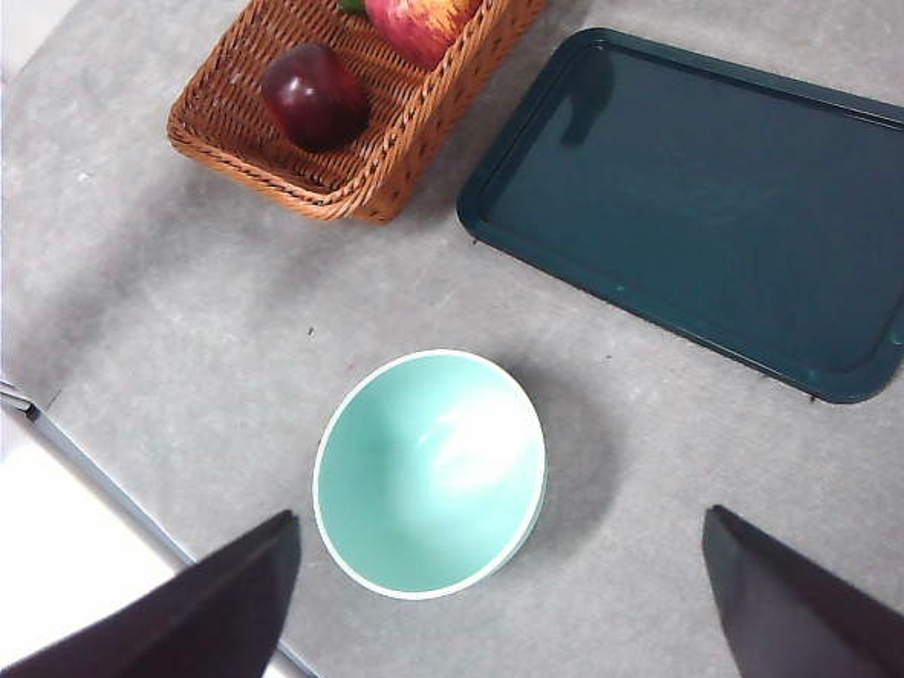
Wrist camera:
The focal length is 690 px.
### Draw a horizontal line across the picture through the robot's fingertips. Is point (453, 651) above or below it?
below

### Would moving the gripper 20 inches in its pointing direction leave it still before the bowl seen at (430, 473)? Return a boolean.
false

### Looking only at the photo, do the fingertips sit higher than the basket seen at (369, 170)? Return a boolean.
false

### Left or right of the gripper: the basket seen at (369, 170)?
left

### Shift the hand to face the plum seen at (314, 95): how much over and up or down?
left 4.8 inches, up 2.9 inches

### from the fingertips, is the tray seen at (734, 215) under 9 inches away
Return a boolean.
false

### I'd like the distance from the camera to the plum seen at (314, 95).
17.6 inches

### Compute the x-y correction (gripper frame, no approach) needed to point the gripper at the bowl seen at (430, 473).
left 1.6 inches, down 4.9 inches

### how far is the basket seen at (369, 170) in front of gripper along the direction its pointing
12.2 inches

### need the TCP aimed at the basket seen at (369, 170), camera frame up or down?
up

